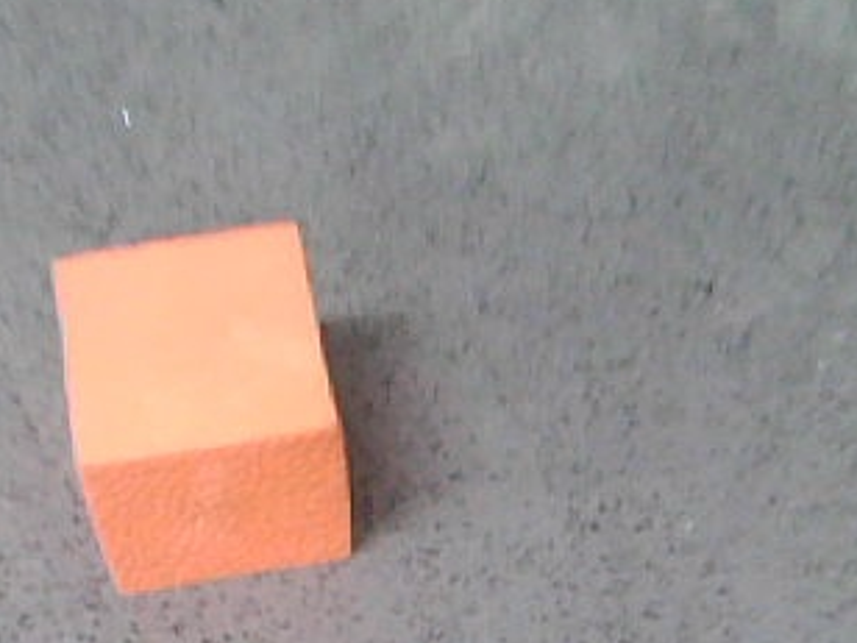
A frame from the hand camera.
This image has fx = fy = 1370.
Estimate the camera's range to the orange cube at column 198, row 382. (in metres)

0.30 metres.

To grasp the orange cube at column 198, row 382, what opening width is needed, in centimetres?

6 centimetres.

